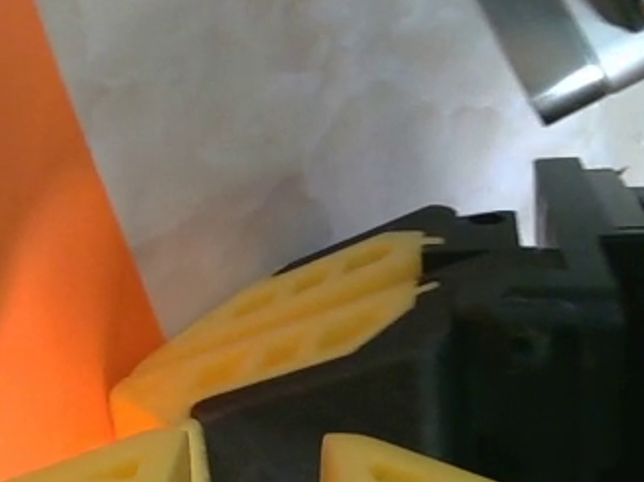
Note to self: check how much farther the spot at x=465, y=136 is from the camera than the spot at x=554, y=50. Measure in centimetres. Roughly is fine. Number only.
12
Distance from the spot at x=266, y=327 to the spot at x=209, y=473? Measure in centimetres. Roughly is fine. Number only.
3
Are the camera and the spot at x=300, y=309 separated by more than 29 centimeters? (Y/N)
N
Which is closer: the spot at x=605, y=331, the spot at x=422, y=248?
spot at x=605, y=331
